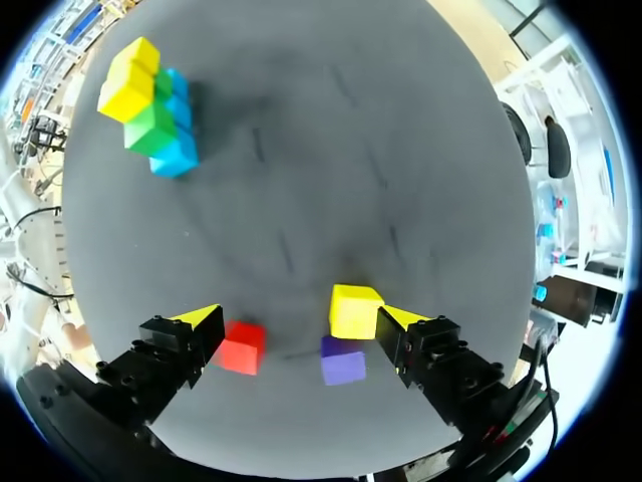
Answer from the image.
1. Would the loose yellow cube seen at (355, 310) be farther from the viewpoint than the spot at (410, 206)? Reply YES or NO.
NO.
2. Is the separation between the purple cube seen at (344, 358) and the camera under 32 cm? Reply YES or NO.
YES.
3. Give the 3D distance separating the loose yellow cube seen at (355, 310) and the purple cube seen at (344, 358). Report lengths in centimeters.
The straight-line distance between the loose yellow cube seen at (355, 310) and the purple cube seen at (344, 358) is 4.0 cm.
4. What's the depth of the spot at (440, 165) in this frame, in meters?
The estimated depth of the spot at (440, 165) from the camera is 0.150 m.
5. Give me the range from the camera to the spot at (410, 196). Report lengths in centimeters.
The depth of the spot at (410, 196) is 15.3 cm.
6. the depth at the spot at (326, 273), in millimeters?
The spot at (326, 273) is at a depth of 159 mm.
